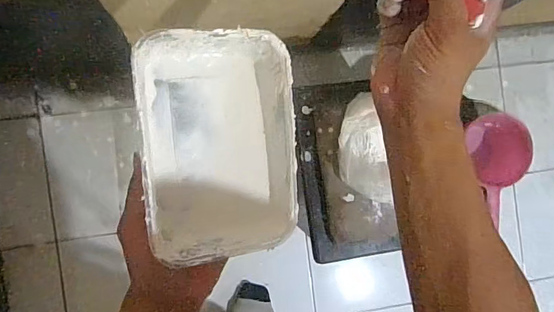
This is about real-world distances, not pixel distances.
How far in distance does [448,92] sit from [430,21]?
0.166ft

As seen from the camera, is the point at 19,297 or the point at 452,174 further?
the point at 19,297

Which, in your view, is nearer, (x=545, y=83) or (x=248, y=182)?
(x=248, y=182)

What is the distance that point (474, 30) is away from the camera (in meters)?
0.284

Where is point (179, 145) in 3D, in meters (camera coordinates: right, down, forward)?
(-0.079, -0.008, 0.337)

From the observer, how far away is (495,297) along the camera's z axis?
1.014 feet

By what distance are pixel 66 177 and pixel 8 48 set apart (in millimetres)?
301

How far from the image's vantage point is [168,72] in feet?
1.087

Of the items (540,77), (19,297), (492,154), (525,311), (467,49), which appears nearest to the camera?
(467,49)

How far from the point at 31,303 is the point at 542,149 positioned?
4.372 ft

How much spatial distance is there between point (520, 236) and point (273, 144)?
3.419 ft

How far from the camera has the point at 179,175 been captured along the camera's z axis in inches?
13.30

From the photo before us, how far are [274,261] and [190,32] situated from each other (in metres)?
0.824

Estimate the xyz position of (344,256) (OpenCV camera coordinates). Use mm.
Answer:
(108, 162, 669)

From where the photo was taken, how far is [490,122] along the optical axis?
0.790 m

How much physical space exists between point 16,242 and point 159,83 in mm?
798

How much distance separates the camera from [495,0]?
28.8 centimetres

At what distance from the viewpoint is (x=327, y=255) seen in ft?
2.245

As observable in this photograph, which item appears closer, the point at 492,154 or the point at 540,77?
the point at 492,154

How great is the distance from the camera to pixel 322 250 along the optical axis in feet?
2.256

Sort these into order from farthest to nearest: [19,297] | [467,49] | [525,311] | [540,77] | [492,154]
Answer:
1. [540,77]
2. [19,297]
3. [492,154]
4. [525,311]
5. [467,49]

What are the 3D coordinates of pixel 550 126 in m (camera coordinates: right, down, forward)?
(0.739, -0.080, 1.126)

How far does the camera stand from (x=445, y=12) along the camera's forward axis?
267 mm
